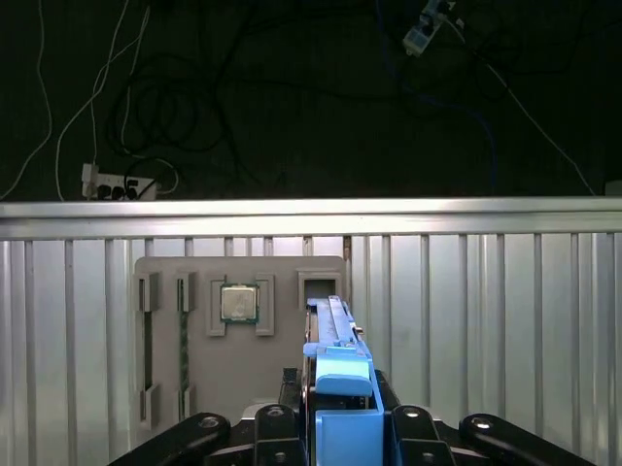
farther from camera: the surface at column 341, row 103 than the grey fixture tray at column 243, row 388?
Yep.
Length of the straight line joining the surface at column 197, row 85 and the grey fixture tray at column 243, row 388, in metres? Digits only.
1.087
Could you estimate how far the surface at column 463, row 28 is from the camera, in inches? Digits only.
48.2
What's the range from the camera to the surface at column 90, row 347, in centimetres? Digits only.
38.2
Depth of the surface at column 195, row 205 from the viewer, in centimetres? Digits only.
38.3
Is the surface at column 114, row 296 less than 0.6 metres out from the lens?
Yep.
